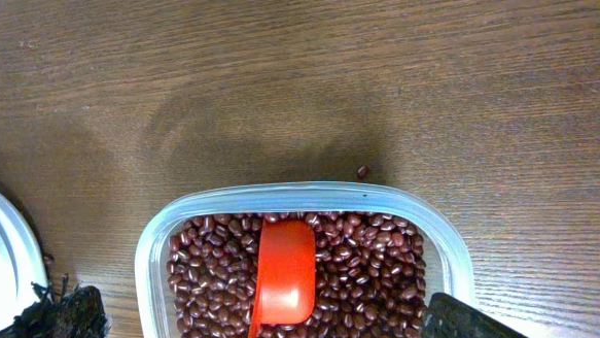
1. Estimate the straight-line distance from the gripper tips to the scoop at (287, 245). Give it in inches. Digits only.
2.7
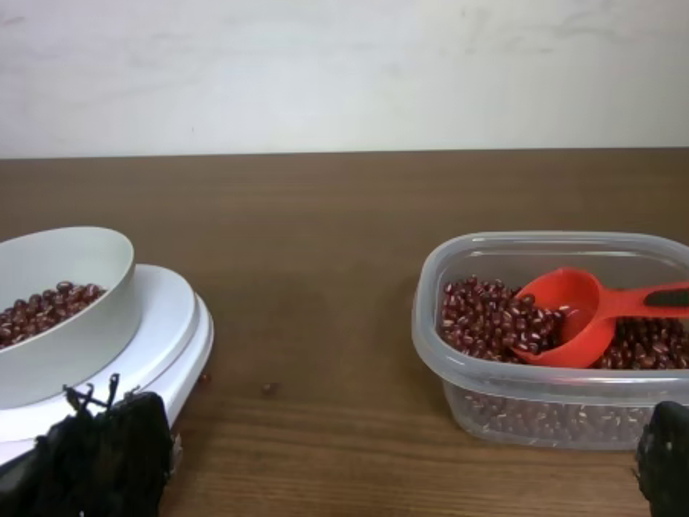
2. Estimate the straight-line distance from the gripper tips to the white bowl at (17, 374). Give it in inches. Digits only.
9.4
